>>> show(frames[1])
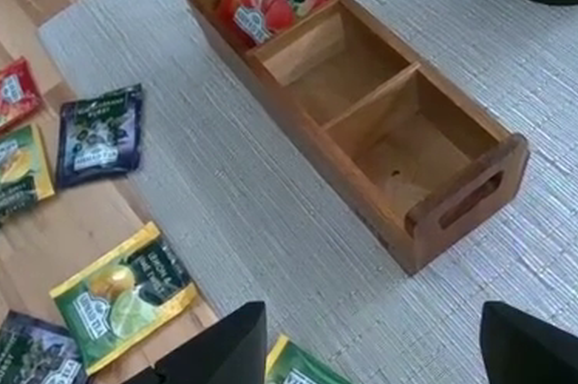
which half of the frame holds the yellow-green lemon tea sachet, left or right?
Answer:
Left
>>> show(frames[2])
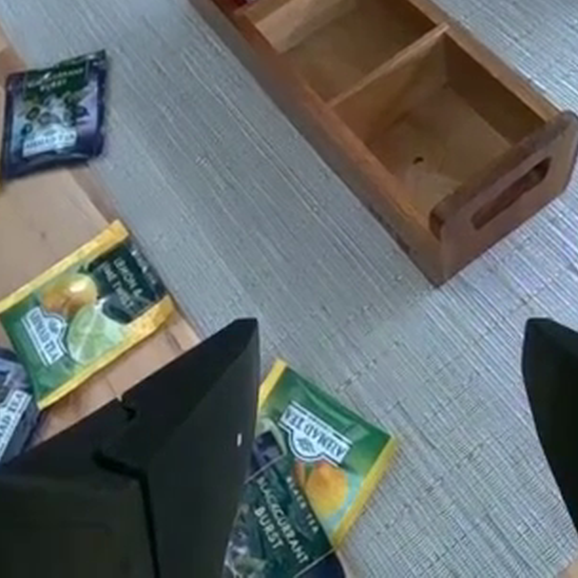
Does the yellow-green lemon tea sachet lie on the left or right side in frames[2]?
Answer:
Left
